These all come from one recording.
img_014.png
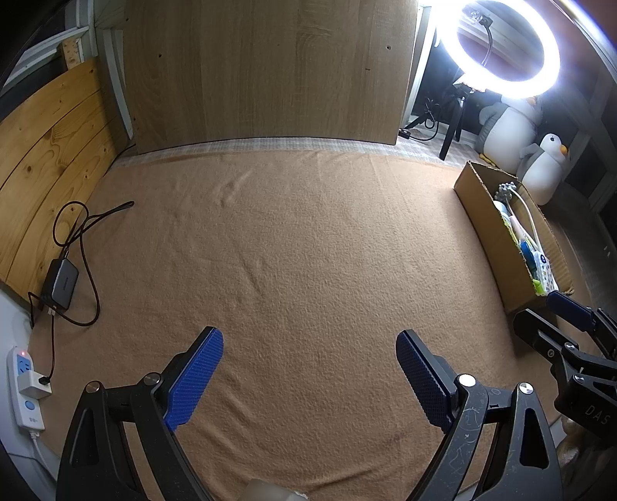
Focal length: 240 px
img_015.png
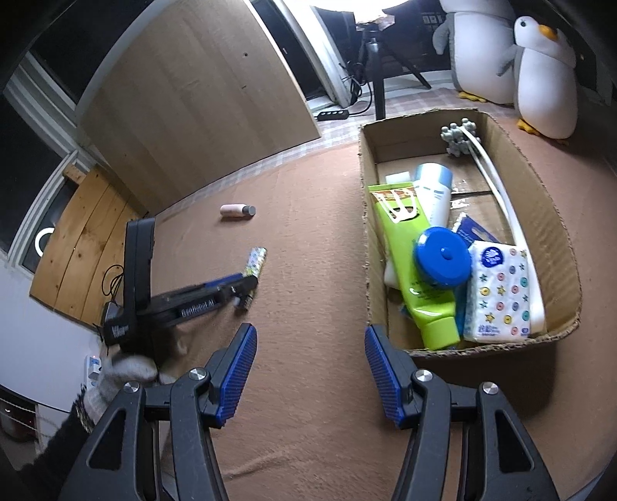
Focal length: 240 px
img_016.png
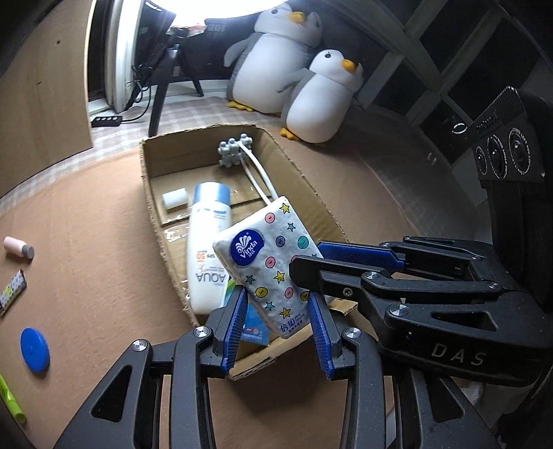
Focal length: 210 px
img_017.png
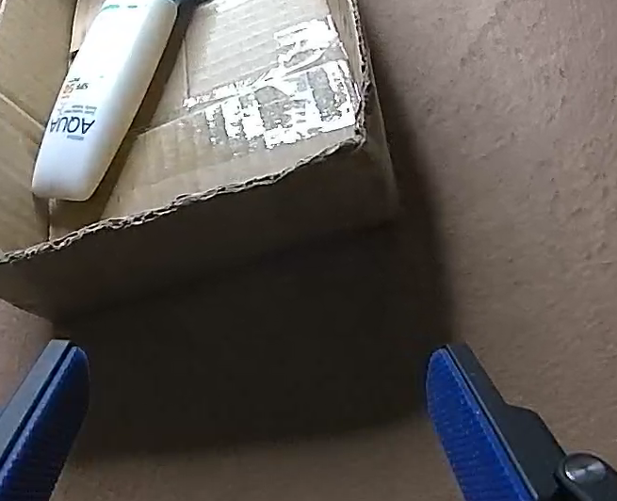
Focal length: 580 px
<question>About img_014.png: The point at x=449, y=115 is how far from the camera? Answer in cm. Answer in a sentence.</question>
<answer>I'd say 39.9 cm.</answer>
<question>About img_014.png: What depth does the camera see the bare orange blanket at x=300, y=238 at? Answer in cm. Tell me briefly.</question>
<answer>Close to 28.2 cm.</answer>
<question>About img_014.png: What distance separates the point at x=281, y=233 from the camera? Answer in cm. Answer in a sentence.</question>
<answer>I'd estimate 28.5 cm.</answer>
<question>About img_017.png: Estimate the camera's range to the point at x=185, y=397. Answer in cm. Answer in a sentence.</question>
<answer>It's 21.5 cm away.</answer>
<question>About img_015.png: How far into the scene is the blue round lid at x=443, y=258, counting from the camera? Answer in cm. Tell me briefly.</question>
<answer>Roughly 15.5 cm from the viewpoint.</answer>
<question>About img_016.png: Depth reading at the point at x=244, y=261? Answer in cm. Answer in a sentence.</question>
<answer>The camera is 11.5 cm from the point at x=244, y=261.</answer>
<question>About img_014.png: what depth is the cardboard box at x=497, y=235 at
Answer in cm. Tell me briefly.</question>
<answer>Roughly 26.4 cm from the viewpoint.</answer>
